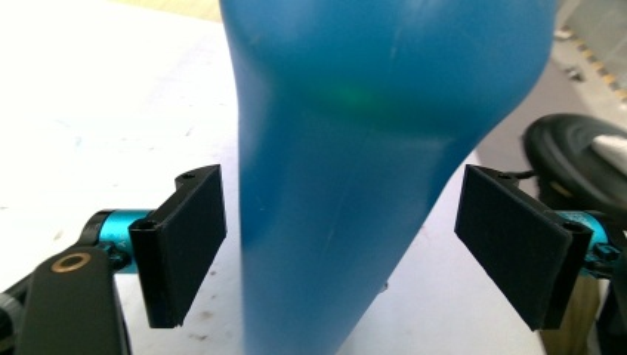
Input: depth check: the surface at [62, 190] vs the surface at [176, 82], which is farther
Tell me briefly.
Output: Farther: the surface at [176, 82]
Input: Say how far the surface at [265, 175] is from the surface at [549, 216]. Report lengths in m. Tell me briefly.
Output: Close to 0.066 metres.
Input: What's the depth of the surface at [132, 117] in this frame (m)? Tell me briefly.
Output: Estimated at 0.246 metres.
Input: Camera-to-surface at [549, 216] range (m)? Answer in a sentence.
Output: The surface at [549, 216] sits about 0.074 metres away.
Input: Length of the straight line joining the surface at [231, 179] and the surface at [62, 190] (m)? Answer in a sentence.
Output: They're about 0.101 metres apart.
